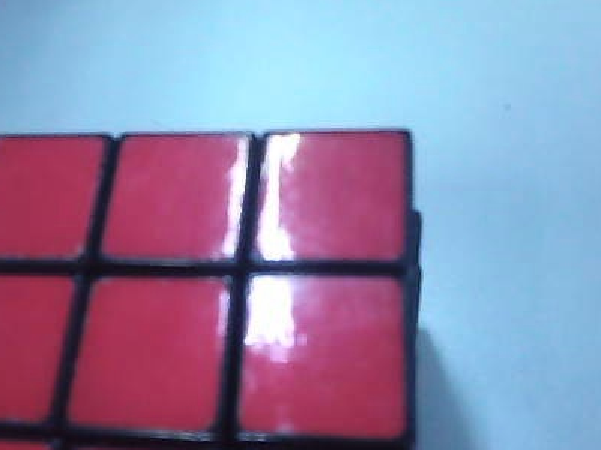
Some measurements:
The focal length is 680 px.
- Which has the lower depth value, the surface at <448, 347> or the surface at <50, 122>?
- The surface at <448, 347>.
- What's the depth of the surface at <74, 66> in this frame in metres? A rough figure will do.
- 0.20 m.
- Between the surface at <194, 2> and the surface at <65, 263>, which is at greater depth?
- The surface at <194, 2>.
